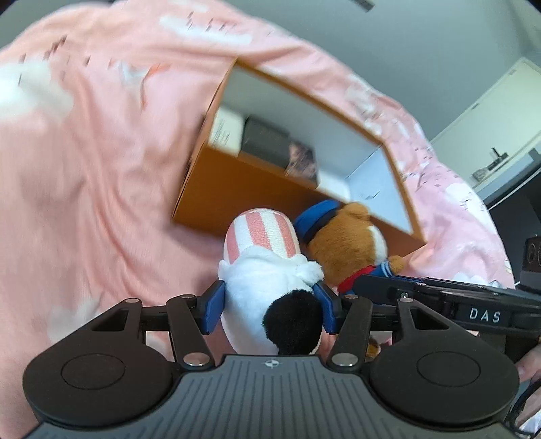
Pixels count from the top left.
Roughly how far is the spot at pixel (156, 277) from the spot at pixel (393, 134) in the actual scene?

1.022 m or so.

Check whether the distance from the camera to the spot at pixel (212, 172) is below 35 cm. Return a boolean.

True

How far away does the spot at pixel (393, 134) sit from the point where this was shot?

Its depth is about 0.909 m.

